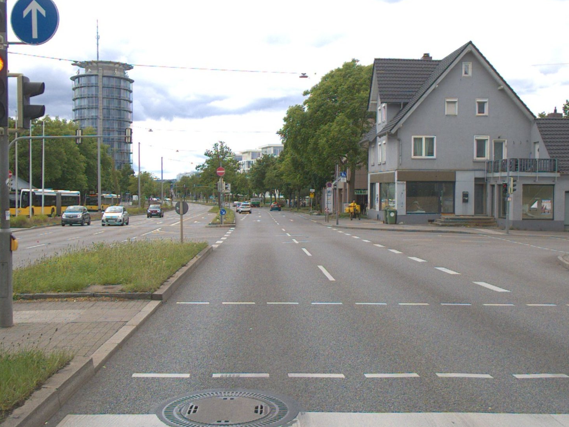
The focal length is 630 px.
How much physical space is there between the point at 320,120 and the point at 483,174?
2036 centimetres

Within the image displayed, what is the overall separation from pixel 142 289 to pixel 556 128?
39.2 metres

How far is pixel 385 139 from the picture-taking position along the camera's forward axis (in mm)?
48044

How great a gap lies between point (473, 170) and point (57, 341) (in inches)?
1598

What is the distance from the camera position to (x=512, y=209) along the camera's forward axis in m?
40.2

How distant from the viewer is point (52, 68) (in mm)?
7674

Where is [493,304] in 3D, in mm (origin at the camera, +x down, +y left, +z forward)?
(1378, -3340, 10144)

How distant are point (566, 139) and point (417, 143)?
379 inches

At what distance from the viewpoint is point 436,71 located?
1859 inches

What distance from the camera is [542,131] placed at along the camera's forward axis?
4257cm

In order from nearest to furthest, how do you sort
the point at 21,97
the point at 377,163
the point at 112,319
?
the point at 21,97 < the point at 112,319 < the point at 377,163

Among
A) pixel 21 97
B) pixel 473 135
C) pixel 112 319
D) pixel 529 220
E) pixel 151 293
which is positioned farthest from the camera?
pixel 473 135

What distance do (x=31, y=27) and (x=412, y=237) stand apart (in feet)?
82.9

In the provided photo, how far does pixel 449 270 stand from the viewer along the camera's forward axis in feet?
50.3

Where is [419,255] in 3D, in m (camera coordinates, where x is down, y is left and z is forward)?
(1.23, -4.17, 19.71)

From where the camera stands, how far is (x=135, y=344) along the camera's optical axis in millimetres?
6998

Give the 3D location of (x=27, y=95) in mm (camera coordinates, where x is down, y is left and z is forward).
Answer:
(-1344, 3086, 7563)

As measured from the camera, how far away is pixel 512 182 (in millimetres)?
37276

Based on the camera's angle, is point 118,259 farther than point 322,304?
Yes

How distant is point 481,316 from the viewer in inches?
352

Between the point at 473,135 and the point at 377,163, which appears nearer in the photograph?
the point at 473,135

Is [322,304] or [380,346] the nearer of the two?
[380,346]

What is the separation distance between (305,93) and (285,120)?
11.9 feet
